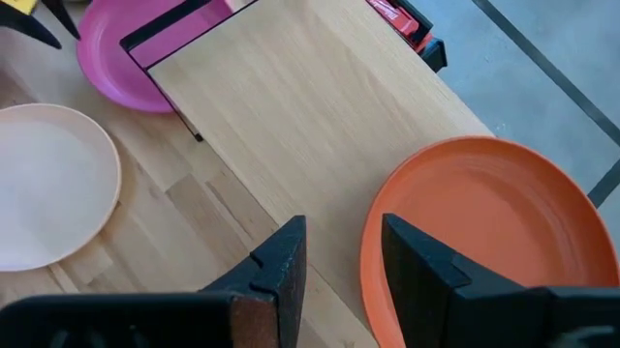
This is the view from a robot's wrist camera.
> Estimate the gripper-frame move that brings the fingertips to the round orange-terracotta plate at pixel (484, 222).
12.2 cm to the right / 6.7 cm down / 12.2 cm forward
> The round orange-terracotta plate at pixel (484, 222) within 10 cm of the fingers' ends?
no
